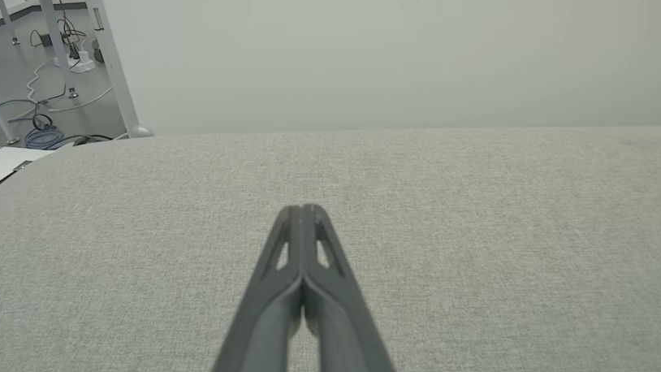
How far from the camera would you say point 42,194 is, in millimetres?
366 millimetres

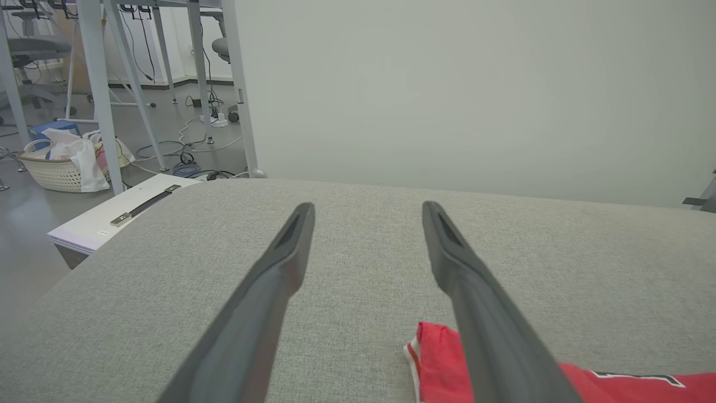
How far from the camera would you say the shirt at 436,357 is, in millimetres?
214 millimetres

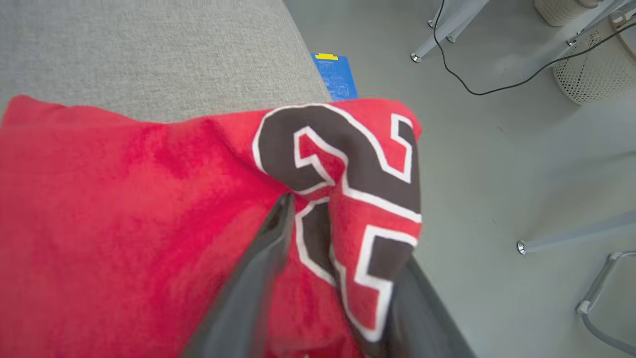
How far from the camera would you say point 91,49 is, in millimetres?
142 millimetres

